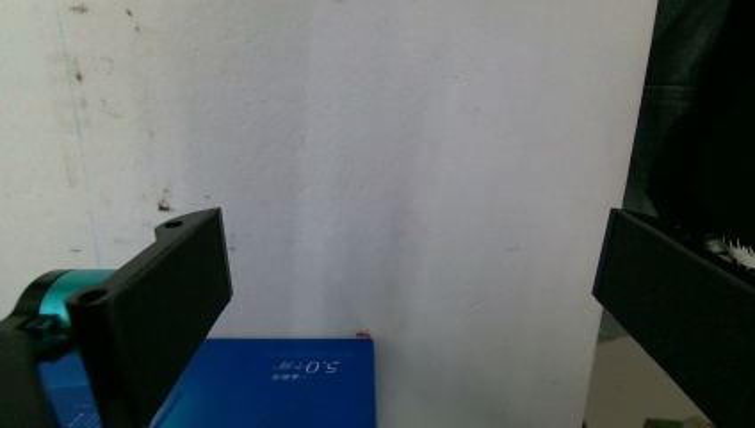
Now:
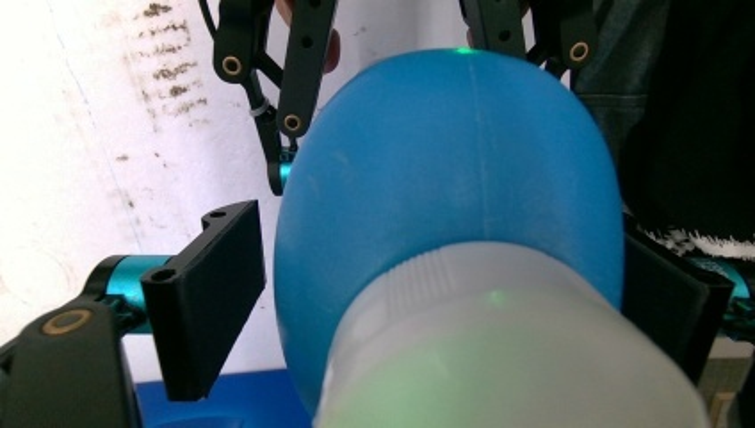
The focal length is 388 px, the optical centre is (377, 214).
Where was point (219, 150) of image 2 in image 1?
[216, 22]
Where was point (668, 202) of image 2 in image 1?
[712, 203]
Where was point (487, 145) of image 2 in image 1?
out of view
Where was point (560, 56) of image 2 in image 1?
moved
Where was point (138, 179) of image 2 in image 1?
[96, 42]
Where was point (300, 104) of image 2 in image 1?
moved
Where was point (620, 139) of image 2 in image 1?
[657, 135]
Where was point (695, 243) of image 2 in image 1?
[739, 252]
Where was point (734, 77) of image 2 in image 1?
out of view
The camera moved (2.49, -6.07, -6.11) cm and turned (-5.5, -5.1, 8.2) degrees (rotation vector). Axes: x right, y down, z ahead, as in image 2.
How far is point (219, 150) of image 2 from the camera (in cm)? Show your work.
Same point in image 1: (216, 22)
Lens distortion: small
Corrected for the turn = (216, 22) rotated by (5.5, 5.1, -8.2) degrees = (220, 5)
Parallax in y = 5 − 150 = -145 px
Pixels from centre = 5 − 214 = -209 px
Depth = (focal length × move down − pixels from centre × move ahead) ÷ parallax = (388 × (-6.07) − (-209) × (-6.11)) ÷ (-145) = (-2355.16 − 1276.99) ÷ (-145) = -3632.15 ÷ (-145) = 25.0 cm
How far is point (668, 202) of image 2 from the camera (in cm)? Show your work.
Same point in image 1: (712, 203)
Lens distortion: small
Corrected for the turn = (712, 203) rotated by (5.5, 5.1, -8.2) degrees = (774, 108)
Parallax in x = 774 − 668 = 106 px
Pixels from centre = 774 − 377 = 397 px
Depth = (focal length × move right − pixels from centre × move ahead) ÷ parallax = (388 × 2.49 − 397 × (-6.11)) ÷ 106 = (966.12 − (-2425.67)) ÷ 106 = 3391.79 ÷ 106 = 32.0 cm
